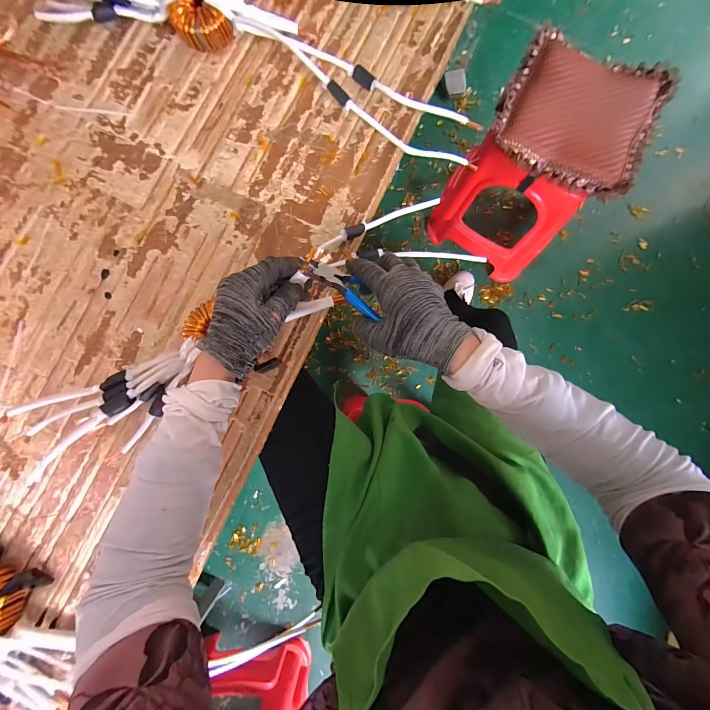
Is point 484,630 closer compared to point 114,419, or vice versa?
point 484,630

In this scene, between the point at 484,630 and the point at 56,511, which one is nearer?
the point at 484,630

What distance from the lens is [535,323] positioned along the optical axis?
114.8cm

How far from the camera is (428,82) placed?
1.489 ft

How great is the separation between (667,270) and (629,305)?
19.1 cm

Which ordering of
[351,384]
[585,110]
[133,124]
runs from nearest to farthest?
[133,124]
[585,110]
[351,384]

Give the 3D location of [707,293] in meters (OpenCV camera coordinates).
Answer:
(1.264, -0.222, 1.146)

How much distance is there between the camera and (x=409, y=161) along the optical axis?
1.173 metres

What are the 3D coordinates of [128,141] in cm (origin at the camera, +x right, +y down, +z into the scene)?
(-31.3, -29.5, 44.1)

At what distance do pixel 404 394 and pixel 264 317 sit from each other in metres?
0.862

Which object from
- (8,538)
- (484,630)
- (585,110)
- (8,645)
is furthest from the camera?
(585,110)

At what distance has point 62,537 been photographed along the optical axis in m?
0.384

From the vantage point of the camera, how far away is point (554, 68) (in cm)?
72.2

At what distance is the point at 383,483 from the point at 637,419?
131.5cm

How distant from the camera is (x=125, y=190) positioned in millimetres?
433

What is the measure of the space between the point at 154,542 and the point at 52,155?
0.524 meters

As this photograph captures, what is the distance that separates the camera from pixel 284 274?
0.331m

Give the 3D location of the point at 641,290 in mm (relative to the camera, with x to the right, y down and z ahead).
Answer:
(1033, -232, 1151)

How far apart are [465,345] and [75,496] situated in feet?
1.603

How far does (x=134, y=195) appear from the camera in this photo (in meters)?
0.433

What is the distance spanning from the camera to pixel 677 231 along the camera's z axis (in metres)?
1.156

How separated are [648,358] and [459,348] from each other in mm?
1276

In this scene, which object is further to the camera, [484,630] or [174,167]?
[174,167]
